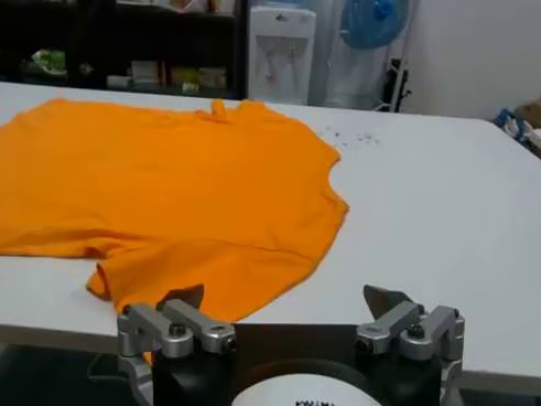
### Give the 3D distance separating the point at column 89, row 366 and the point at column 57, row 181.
0.717 m

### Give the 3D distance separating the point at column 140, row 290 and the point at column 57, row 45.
2.178 m

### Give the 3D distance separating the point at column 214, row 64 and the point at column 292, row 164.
1.678 m

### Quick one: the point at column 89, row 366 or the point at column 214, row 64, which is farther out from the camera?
the point at column 214, row 64

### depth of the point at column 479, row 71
2.053 m

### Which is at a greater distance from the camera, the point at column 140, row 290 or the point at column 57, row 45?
the point at column 57, row 45

